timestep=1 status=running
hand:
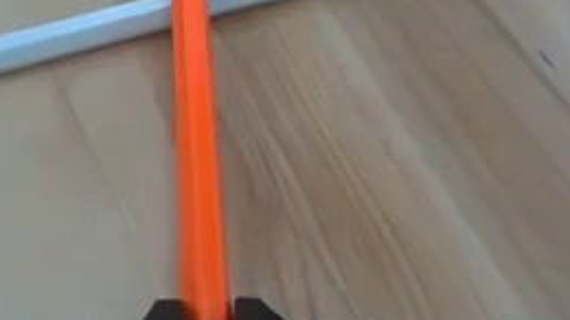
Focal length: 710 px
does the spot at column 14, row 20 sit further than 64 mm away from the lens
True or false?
True

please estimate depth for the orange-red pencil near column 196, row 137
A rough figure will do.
128 mm

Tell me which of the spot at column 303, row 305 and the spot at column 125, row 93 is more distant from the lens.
The spot at column 125, row 93

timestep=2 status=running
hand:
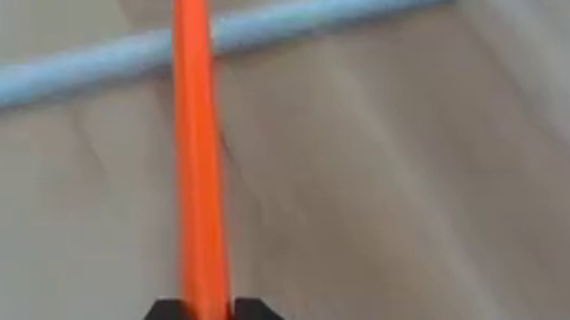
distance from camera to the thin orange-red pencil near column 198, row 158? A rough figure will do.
125 mm

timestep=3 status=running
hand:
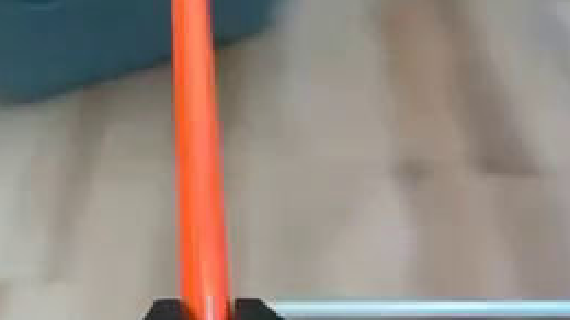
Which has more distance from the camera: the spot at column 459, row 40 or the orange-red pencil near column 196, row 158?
The spot at column 459, row 40

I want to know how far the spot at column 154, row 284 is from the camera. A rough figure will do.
358 mm

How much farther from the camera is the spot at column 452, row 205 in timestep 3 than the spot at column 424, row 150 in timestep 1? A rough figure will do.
271 mm

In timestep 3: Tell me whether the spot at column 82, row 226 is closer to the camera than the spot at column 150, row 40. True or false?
True

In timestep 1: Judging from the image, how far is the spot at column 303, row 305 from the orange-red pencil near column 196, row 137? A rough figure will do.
35 mm

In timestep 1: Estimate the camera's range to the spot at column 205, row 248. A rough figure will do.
114 mm

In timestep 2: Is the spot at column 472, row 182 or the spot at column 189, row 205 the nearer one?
The spot at column 189, row 205

